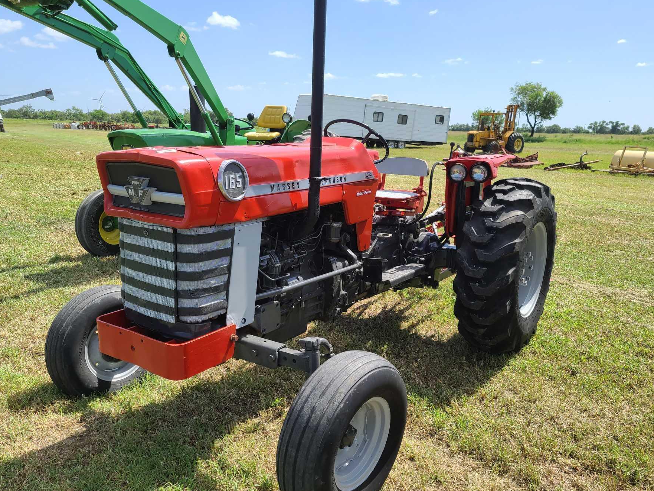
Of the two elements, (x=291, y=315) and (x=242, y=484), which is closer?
(x=242, y=484)

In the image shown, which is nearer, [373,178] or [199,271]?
[199,271]

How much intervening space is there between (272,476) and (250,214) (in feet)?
4.28

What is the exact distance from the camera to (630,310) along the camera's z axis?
4.49 meters

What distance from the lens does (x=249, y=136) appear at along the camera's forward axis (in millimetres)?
7226

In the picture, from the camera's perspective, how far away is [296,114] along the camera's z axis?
2485 cm

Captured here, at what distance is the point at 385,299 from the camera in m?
4.85

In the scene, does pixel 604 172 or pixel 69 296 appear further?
pixel 604 172

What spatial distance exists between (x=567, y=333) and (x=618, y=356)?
1.46 feet

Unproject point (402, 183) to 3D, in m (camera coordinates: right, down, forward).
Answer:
(1.94, -1.59, 12.29)

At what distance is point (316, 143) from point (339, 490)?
1593mm

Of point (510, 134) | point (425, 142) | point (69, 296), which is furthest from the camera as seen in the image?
point (425, 142)

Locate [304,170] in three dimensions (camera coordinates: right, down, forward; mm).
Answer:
(-122, -410, 2645)

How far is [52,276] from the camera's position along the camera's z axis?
506 centimetres

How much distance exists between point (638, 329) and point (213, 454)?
3650mm

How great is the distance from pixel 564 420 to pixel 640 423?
43 centimetres

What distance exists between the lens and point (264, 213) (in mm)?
2371

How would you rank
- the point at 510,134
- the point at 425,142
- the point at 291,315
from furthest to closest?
the point at 425,142 → the point at 510,134 → the point at 291,315

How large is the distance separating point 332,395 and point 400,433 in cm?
60

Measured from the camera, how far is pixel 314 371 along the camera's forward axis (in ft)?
7.00

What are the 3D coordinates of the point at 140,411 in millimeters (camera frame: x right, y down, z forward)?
(-1124, 996, 2849)

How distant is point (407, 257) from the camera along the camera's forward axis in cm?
416

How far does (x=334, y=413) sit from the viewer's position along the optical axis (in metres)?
1.96
